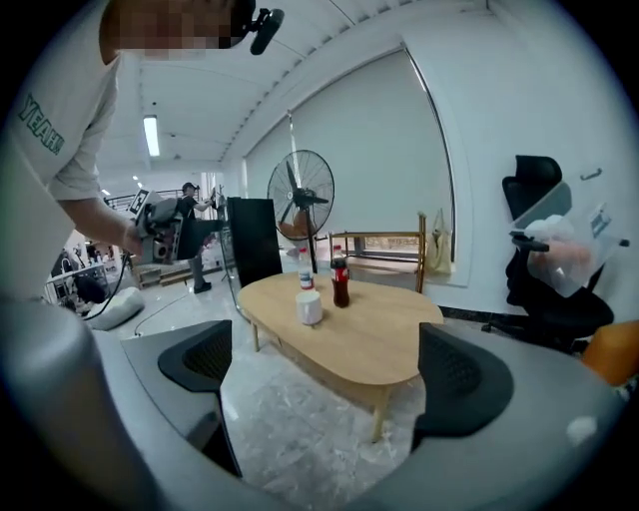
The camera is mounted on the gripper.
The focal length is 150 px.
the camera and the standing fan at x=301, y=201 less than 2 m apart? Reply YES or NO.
YES.

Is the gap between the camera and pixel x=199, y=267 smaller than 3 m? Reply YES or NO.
YES.

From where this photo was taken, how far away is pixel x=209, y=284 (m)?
Around 2.09 m.

